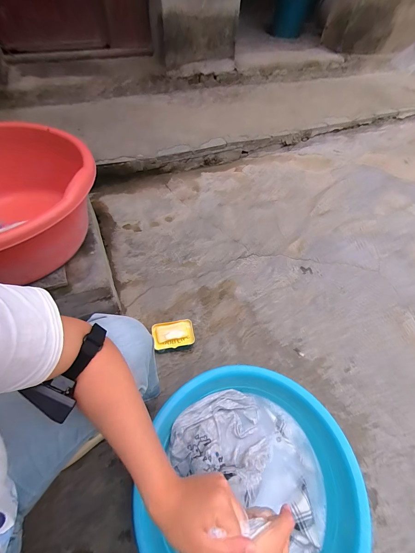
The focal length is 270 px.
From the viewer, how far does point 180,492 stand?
12.71 inches

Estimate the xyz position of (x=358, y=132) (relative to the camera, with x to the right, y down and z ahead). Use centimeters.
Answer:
(99.7, -95.5, 175.5)

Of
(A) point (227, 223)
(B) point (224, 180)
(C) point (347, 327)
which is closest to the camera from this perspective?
(C) point (347, 327)

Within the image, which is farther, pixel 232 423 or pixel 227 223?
pixel 227 223

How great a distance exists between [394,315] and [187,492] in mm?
968

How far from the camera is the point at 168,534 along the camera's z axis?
12.09 inches

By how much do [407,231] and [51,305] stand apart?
1.494m

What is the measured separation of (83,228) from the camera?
28.90 inches

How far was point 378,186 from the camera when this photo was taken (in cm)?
147.3

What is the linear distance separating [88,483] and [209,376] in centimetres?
39.2

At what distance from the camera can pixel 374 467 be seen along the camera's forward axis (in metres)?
0.693

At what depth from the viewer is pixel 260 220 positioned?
4.194 feet

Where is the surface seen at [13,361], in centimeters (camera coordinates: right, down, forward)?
(-18.4, 8.0, 25.2)

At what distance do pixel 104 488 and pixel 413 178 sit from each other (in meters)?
1.986

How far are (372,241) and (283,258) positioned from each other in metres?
0.456

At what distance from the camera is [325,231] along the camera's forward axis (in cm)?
123.3

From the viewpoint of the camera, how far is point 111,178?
1325 millimetres

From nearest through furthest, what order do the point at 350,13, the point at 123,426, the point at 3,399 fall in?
the point at 123,426
the point at 3,399
the point at 350,13

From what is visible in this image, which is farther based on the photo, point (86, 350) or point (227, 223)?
point (227, 223)

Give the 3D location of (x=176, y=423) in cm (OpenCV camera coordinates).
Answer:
(-7.4, 35.1, 63.3)

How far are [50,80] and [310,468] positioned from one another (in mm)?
1991

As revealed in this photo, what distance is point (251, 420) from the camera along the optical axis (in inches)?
26.76

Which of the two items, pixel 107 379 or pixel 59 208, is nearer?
pixel 107 379
